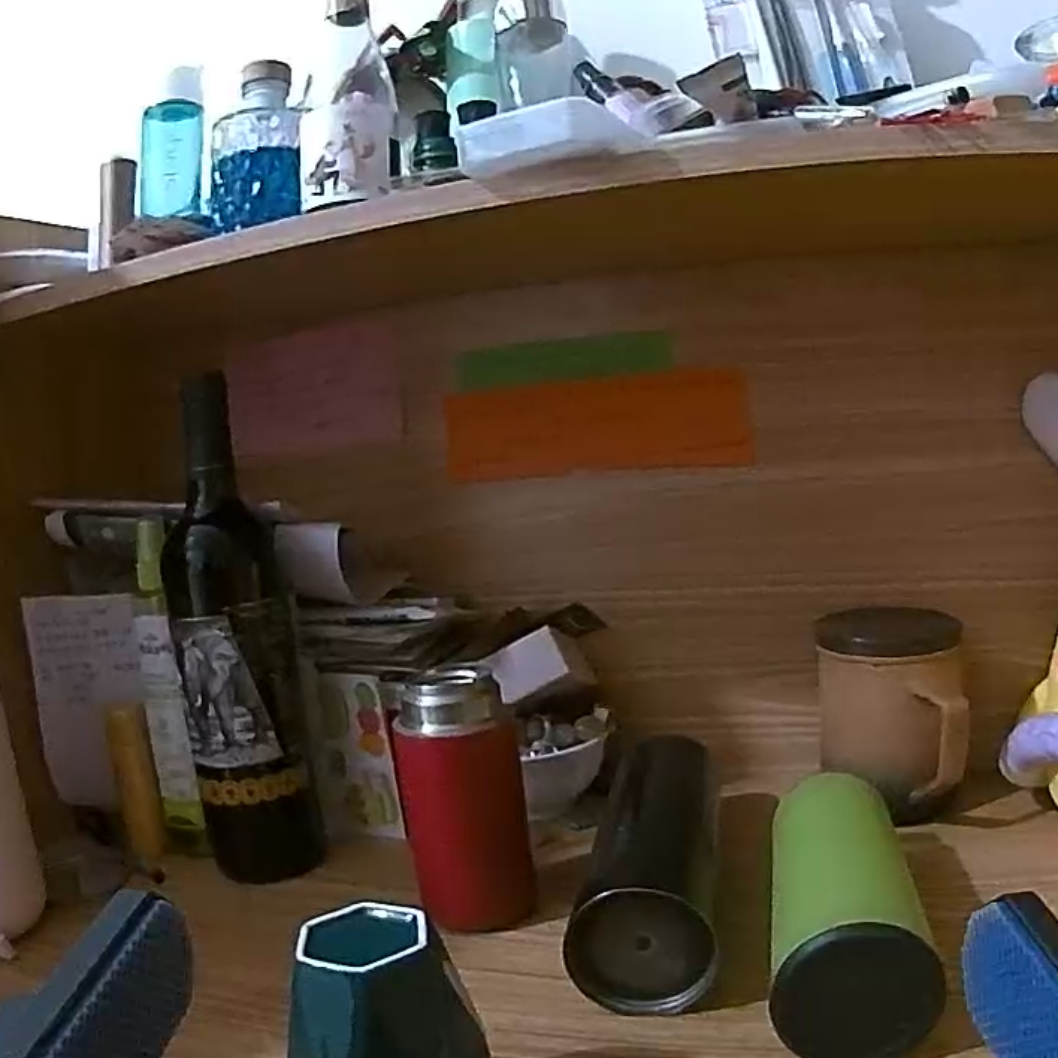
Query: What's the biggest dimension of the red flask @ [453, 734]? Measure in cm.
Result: 13.3 centimeters
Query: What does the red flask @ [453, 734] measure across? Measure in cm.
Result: 5.8 centimeters
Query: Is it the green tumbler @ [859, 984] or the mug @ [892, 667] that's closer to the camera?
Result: the green tumbler
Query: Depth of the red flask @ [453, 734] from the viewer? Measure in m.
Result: 0.425 meters
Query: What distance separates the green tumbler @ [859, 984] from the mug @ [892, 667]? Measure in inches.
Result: 9.0 inches
